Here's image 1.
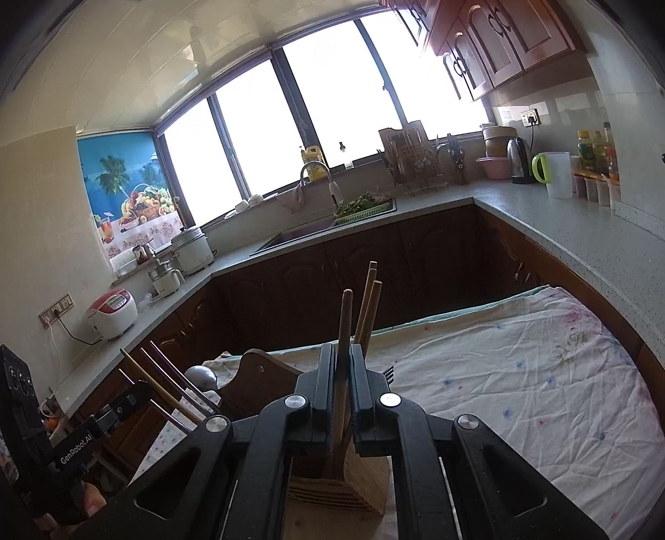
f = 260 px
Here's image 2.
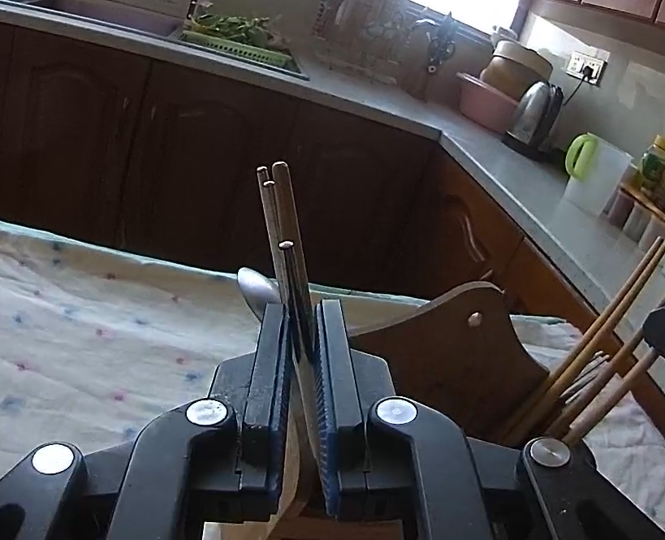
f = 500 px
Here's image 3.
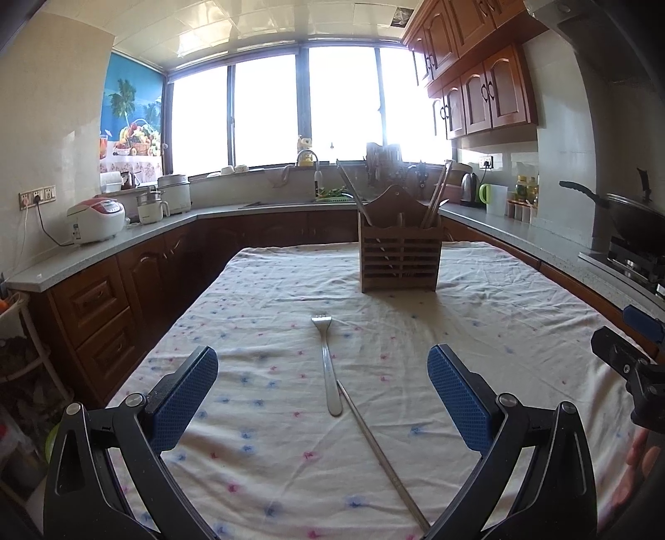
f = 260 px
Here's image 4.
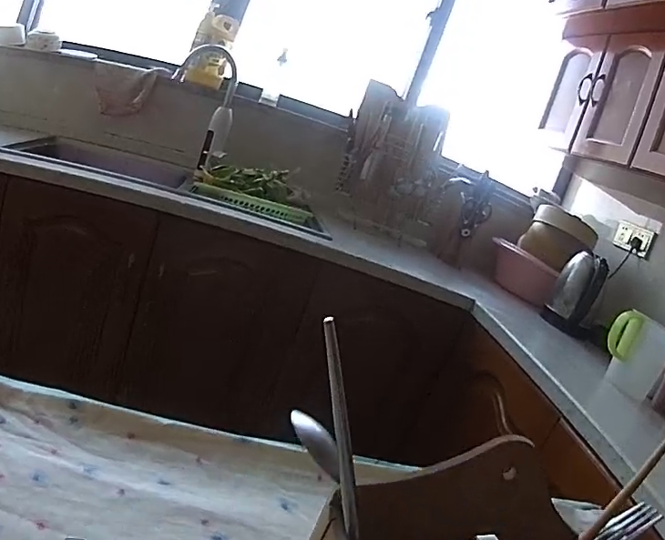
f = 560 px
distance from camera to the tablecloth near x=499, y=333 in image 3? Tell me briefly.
Maybe 29.3 cm.
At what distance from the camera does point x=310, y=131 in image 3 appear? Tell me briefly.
Somewhere near 191.5 cm.
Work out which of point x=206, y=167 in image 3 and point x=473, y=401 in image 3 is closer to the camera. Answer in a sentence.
Point x=473, y=401 in image 3 is nearer.
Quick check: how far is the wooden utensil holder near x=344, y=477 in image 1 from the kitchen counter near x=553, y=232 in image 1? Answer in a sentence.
They're about 62.5 cm apart.
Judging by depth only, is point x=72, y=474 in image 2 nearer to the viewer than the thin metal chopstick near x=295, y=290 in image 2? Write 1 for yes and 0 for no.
1
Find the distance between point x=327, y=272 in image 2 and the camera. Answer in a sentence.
Point x=327, y=272 in image 2 sits about 138.2 cm away.
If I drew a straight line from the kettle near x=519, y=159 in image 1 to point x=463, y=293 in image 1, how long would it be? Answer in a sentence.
It's about 70.9 cm.
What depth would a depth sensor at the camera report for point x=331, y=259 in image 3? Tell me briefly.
Approximately 62.5 cm.
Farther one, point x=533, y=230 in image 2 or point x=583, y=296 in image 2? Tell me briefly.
Point x=533, y=230 in image 2.
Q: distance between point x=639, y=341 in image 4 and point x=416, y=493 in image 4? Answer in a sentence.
The distance is about 99.7 cm.
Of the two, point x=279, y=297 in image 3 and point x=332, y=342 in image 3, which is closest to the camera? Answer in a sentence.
It looks like point x=332, y=342 in image 3 is nearer.
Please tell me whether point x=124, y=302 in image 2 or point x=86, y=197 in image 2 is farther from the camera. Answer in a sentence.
My answer is point x=86, y=197 in image 2.
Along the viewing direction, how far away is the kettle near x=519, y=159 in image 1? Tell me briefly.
About 84.3 cm.
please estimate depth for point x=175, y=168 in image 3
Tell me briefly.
Approximately 204.8 cm.
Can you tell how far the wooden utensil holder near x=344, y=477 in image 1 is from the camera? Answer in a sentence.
It's about 12.4 cm away.
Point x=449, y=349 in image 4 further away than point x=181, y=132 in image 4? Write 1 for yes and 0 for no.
0
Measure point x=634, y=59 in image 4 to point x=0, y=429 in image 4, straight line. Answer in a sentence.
That's roughly 164.2 cm.
